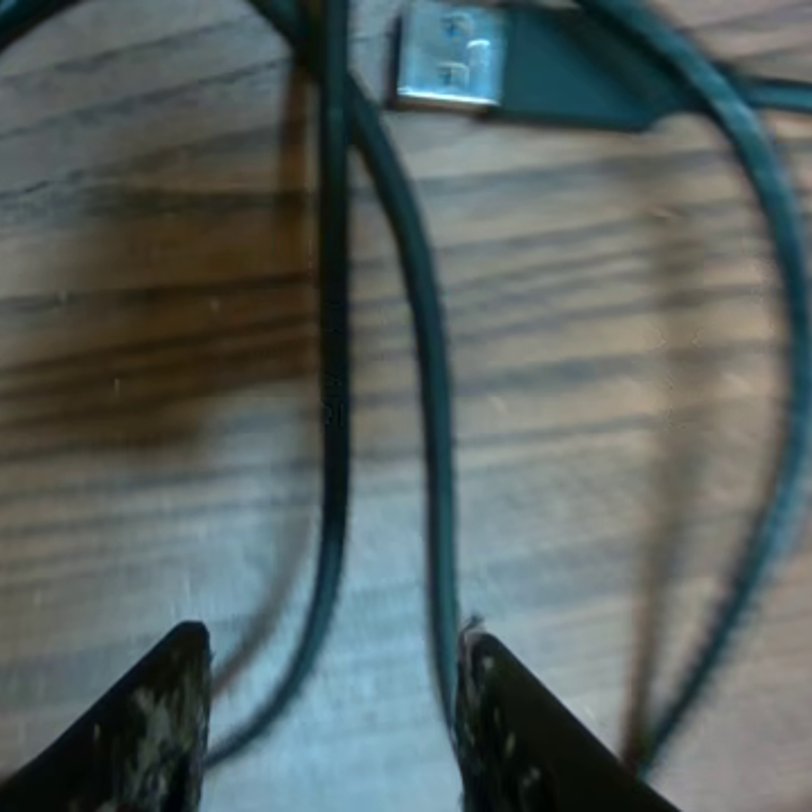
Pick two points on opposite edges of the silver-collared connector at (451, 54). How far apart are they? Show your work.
Physical span: about 1.4 cm
Opposite edges: (400, 51), (503, 58)
Span in the image = sqrt((503 - 400)^2 + (58 - 51)^2) = 103 px
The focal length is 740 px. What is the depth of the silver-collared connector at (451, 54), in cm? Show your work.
Depth = focal length * physical span / span in the image = 740 * 1.4 / 103 = 10.1 cm
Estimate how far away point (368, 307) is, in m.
0.112
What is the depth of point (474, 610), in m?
0.130
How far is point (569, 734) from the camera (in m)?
0.066
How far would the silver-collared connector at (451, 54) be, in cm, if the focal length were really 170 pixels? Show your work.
Depth = focal length * physical span / span in the image = 170 * 1.4 / 103 = 2.3 cm
